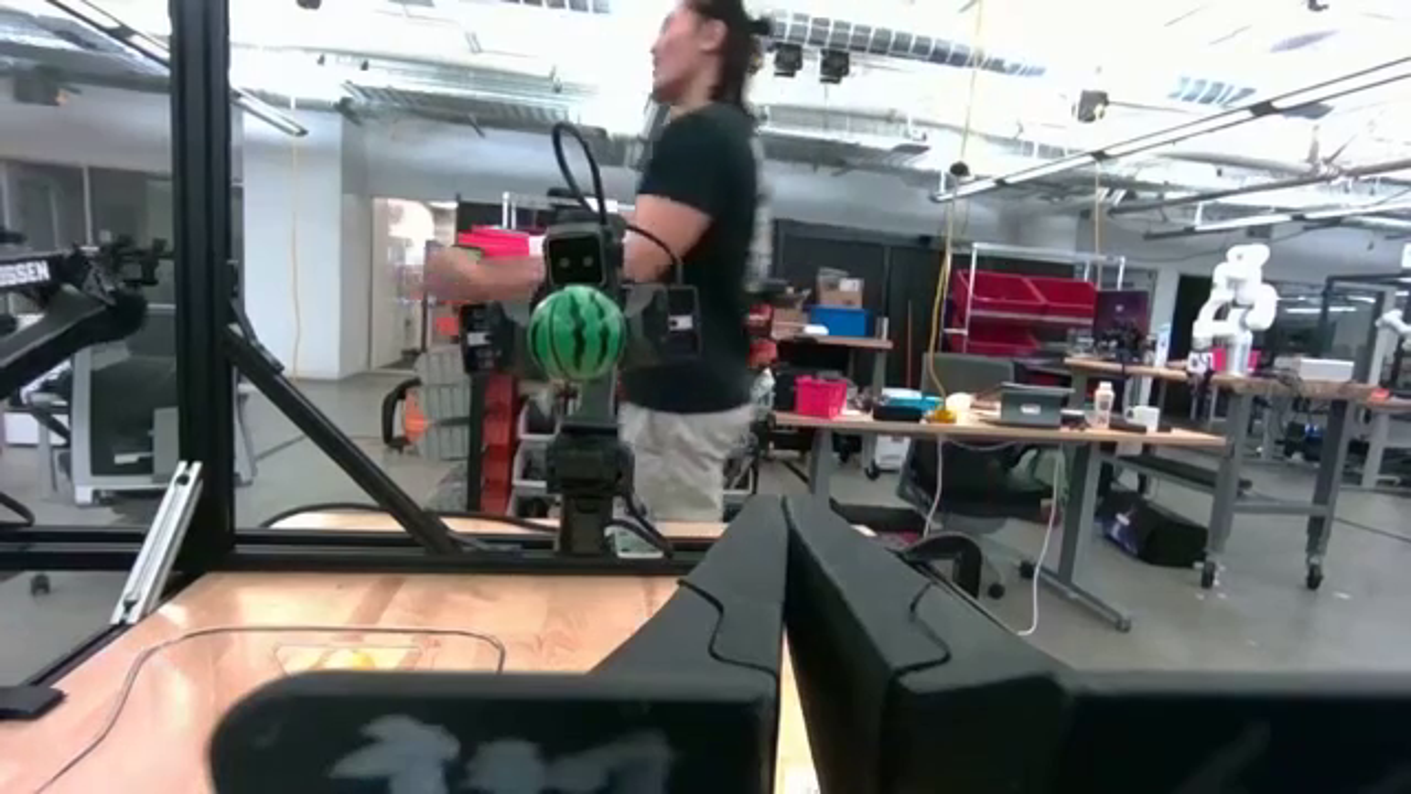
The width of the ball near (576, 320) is 0.061 m.
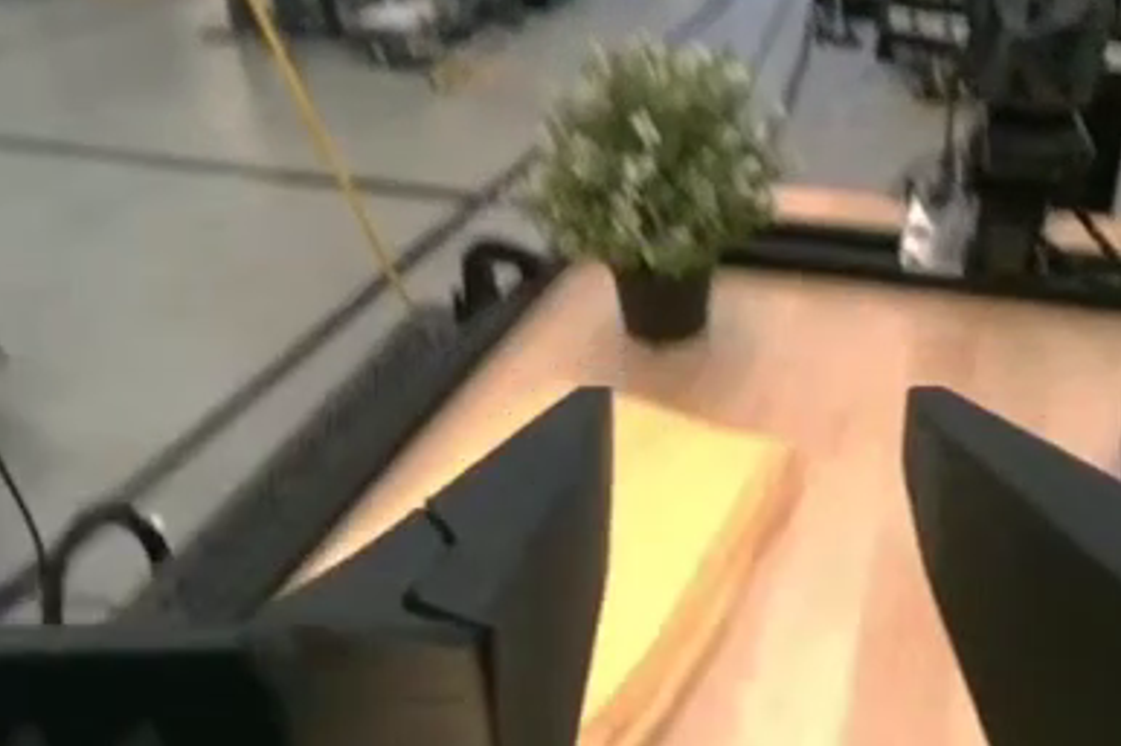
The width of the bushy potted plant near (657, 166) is 0.152 m.
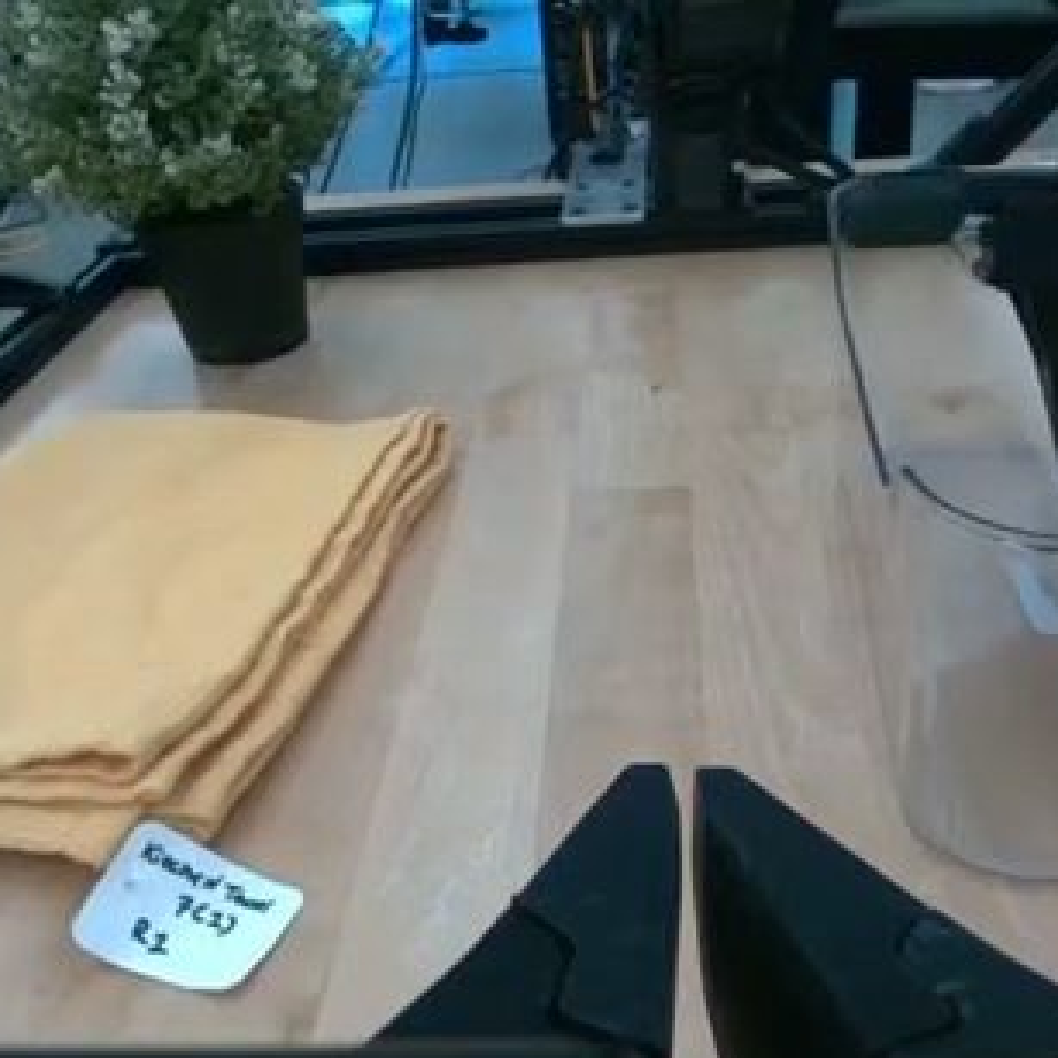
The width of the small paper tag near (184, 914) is 0.034 m.
